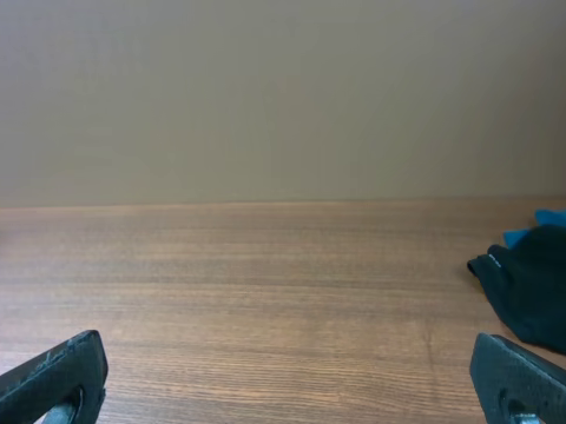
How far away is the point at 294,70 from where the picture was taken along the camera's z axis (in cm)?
54.1

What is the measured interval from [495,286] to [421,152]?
0.256m

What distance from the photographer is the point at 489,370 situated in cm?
8.6

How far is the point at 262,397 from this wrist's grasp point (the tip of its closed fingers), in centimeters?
23.5

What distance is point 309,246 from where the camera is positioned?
49.8cm

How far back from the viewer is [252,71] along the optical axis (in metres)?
0.549

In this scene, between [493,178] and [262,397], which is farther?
[493,178]

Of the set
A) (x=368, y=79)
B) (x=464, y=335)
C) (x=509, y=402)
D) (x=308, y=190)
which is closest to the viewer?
(x=509, y=402)

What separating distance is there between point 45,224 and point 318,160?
0.459 metres

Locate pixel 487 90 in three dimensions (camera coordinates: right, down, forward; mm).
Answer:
(285, -170, 517)

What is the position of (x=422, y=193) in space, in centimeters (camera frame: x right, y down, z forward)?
(22.3, -2.9, 60.1)

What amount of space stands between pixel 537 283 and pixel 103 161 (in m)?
0.641

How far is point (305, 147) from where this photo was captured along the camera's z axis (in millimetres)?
593

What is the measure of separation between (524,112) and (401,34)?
0.682ft

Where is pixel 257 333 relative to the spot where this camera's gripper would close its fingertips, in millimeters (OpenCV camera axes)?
(-27, 81, 269)

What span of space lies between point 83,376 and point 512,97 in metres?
0.597

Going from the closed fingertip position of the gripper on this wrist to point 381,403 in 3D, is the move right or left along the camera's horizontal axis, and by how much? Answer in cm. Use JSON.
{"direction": "right", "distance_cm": 7.1}

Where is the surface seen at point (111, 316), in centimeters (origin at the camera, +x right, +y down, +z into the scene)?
(-18.1, 11.0, 41.0)

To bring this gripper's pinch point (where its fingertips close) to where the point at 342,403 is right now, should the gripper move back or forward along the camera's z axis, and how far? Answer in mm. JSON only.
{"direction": "forward", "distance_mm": 194}

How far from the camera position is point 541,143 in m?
0.539

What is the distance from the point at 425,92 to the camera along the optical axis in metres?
0.530

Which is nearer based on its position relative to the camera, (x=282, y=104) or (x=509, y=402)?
(x=509, y=402)

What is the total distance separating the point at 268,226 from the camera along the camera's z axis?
1.839ft

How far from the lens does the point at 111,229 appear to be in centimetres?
60.1

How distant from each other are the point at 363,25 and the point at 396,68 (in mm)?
73

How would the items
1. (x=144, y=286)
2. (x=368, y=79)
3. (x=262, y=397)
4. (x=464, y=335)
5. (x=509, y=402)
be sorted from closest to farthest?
(x=509, y=402) < (x=262, y=397) < (x=464, y=335) < (x=144, y=286) < (x=368, y=79)

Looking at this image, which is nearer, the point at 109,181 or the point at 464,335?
the point at 464,335
